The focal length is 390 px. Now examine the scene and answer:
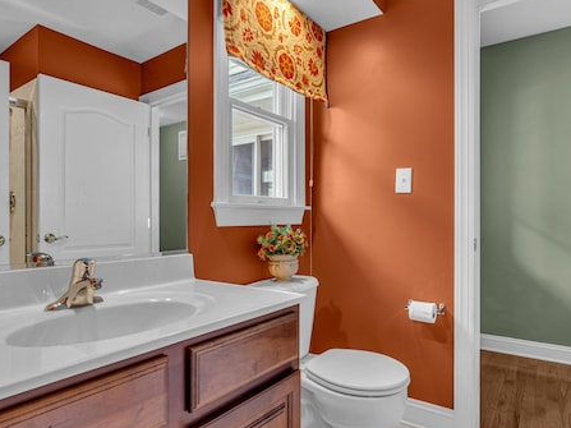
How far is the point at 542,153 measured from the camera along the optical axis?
2.76 meters

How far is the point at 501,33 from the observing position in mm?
2789

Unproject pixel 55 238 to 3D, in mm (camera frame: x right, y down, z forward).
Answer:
(-652, 70, 1109)

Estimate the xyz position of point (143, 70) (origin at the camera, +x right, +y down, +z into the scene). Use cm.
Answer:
(-48, -49, 134)

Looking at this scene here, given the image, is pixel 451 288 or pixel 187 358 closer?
pixel 187 358

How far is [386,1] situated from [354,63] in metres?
0.33

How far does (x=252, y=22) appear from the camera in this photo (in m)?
1.72

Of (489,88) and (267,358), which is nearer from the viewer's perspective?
(267,358)

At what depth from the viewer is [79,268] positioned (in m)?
1.04

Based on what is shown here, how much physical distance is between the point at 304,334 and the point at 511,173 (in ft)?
6.90

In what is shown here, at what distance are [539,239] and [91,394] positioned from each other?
120 inches

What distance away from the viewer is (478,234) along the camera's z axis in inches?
71.5

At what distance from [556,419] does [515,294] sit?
109cm

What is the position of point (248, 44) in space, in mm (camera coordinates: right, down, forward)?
(-159, -732, 1695)

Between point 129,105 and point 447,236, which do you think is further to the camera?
point 447,236

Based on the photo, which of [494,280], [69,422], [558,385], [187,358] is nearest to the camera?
[69,422]

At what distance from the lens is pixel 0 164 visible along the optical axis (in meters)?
1.00

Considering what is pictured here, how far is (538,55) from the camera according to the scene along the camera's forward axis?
2.78 m

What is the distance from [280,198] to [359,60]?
34.7 inches

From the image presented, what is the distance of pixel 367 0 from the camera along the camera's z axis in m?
1.95

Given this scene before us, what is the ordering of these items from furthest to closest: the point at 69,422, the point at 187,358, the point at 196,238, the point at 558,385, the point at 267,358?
the point at 558,385
the point at 196,238
the point at 267,358
the point at 187,358
the point at 69,422

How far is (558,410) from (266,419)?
190 centimetres

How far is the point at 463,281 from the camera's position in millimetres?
1774
